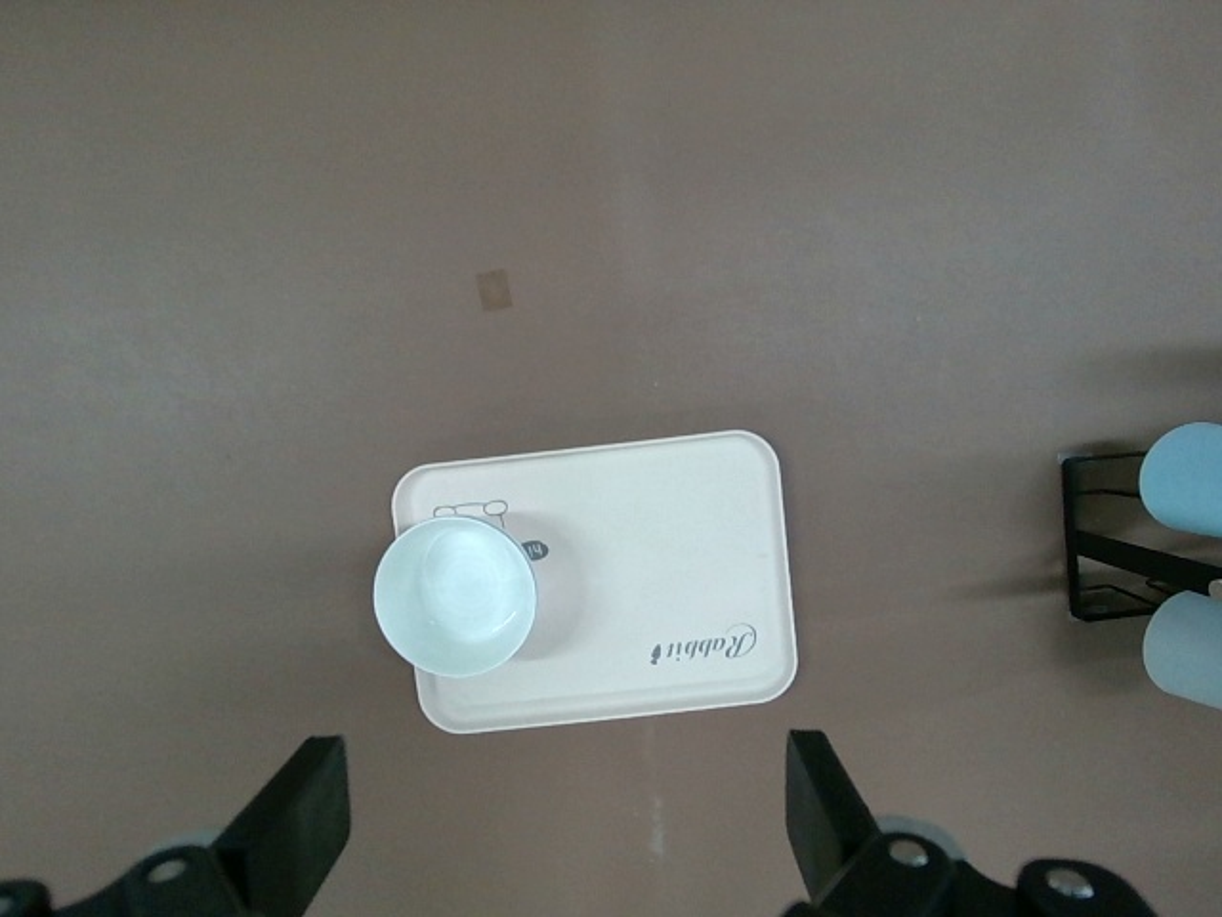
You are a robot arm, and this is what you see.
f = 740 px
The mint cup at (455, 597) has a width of 11.8 cm.
